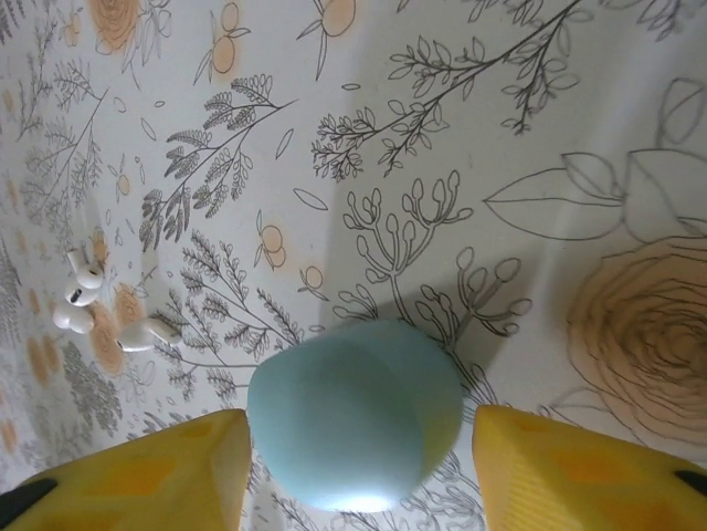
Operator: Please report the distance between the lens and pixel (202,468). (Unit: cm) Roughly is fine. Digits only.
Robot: 7
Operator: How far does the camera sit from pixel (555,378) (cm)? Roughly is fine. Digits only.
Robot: 9
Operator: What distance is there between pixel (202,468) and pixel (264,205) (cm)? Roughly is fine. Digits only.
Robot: 9
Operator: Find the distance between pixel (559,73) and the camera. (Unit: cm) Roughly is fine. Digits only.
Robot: 8
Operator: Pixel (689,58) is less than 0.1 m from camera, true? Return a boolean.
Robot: True
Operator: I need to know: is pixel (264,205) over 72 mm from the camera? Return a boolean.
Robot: True
